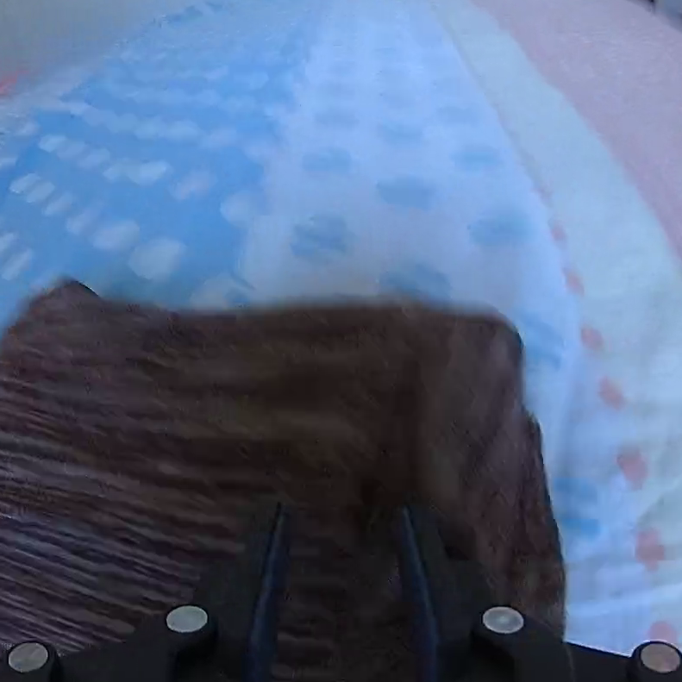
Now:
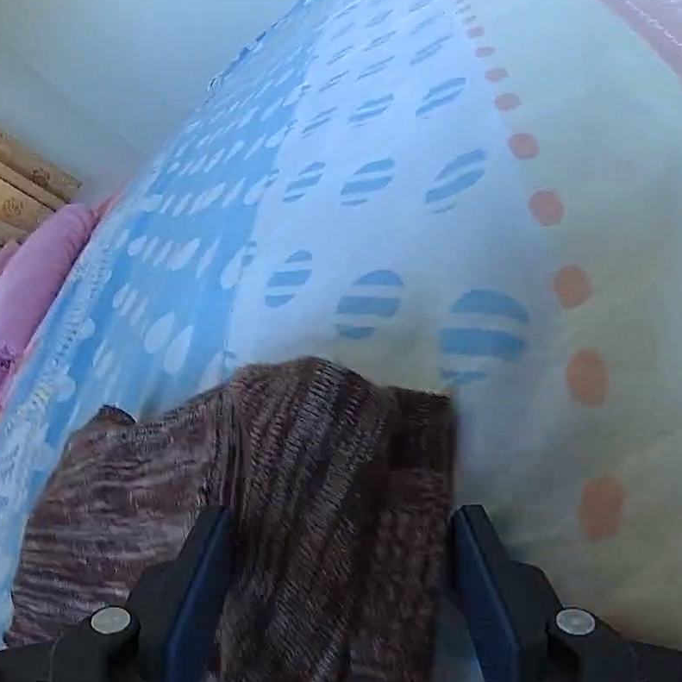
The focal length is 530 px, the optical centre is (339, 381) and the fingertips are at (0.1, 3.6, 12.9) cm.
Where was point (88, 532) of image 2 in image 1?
[109, 399]
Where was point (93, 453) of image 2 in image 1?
[109, 320]
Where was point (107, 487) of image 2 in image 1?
[149, 361]
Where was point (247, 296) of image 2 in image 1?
[264, 236]
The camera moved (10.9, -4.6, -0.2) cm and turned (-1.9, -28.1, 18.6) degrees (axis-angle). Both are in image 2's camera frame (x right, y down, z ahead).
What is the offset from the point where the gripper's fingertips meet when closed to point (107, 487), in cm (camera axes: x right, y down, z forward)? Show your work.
Match in image 1: (149, 361)
Lens distortion: significant, but it mostly cancels in the depth
Without the rotation = (149, 361) rotated by (1.9, 28.1, -18.6) degrees = (413, 362)
Shift in x = 413 - 107 = 306 px
Pixels from centre = 413 - 339 = 74 px
Depth = (focal length * move right - pixels from centre * move ahead) / shift = (530 * 10.9 - 74 * (-0.2)) / 306 = (5777 - (-14.8)) / 306 = 5791.8 / 306 = 18.9 cm
Right of the camera: about -9.0 cm
Down from the camera: about 4.1 cm
Offset = (right, down, depth) - fingertips = (-9.0, 4.1, 18.9) - (0.1, 3.6, 12.9) = (-9.1, 0.5, 6.0) cm
Would the fingertips close on that exact spot? no
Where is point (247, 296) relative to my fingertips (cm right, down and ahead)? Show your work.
Match in image 1: (264, 236)
Lens distortion: small
Without the rotation = (264, 236) rotated by (1.9, 28.1, -18.6) degrees = (479, 201)
Shift in x = 479 - 247 = 232 px
Pixels from centre = 479 - 339 = 140 px
Depth = (focal length * move right - pixels from centre * move ahead) / shift = (530 * 10.9 - 140 * (-0.2)) / 232 = (5777 - (-28)) / 232 = 5805 / 232 = 25.0 cm
Right of the camera = (x - centre x) * depth / focal length = (247 - 339) * 25.0 / 530 = -4.3 cm
Down from the camera = (y - centre y) * depth / focal length = (296 - 381) * 25.0 / 530 = -4.0 cm
Offset = (right, down, depth) - fingertips = (-4.3, -4.0, 25.0) - (0.1, 3.6, 12.9) = (-4.4, -7.6, 12.1) cm
Would the fingertips close on that exact spot? no
